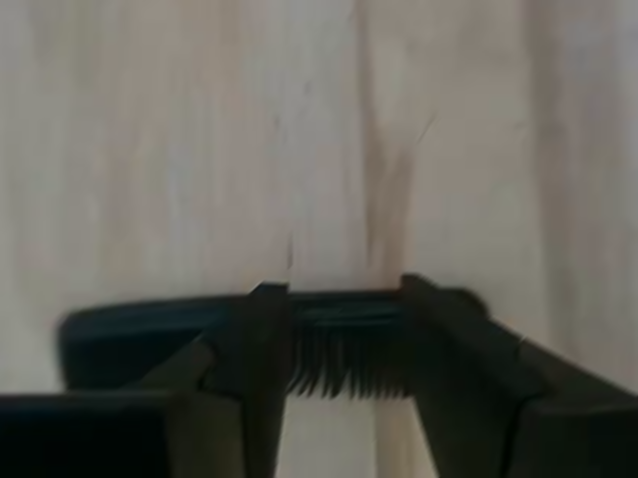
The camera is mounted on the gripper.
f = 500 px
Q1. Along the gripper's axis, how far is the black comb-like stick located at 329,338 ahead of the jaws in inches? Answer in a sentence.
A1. The axial distance from the jaws to the black comb-like stick located at 329,338 is 1.0 in.

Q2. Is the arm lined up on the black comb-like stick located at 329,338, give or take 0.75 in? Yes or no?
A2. No

